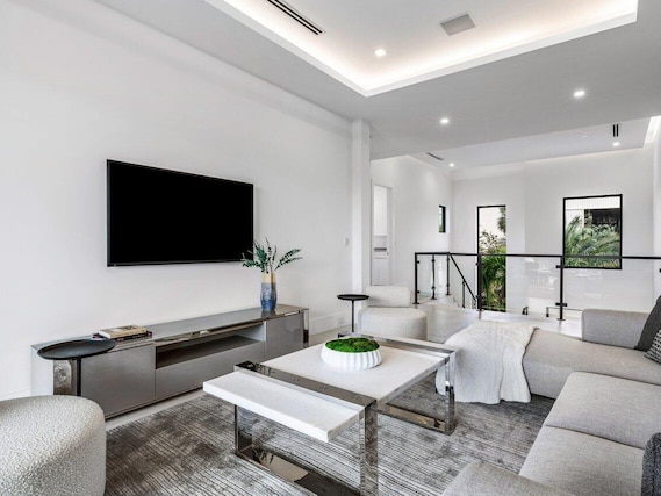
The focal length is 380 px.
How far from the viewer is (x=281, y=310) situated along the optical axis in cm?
372

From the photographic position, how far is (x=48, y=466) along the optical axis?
4.32 feet

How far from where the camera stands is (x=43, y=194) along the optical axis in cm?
252

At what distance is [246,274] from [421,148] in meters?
4.07

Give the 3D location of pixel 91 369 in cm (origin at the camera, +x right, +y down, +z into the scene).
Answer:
(-146, 74, 232)

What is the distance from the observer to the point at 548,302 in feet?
19.7

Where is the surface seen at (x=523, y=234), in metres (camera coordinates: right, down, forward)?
(4.71, -0.34, 9.41)

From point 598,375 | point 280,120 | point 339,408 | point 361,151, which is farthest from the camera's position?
point 361,151

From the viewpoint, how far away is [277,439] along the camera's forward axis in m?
2.24

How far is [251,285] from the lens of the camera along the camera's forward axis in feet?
13.0

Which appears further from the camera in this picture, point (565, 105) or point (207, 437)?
point (565, 105)

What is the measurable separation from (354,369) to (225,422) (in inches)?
38.7

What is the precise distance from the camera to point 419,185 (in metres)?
8.98

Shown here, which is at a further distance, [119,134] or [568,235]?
[568,235]

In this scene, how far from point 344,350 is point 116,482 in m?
1.28

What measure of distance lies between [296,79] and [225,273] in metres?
2.13

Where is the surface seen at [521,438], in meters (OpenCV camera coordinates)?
(1.12, 1.12, 2.26)

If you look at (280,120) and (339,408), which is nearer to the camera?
(339,408)

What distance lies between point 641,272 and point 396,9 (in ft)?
17.4

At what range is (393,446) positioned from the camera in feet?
7.07

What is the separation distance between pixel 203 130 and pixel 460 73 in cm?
253

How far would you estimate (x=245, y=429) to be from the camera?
2.13 meters

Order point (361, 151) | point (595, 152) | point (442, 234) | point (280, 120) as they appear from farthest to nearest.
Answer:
point (442, 234) → point (595, 152) → point (361, 151) → point (280, 120)
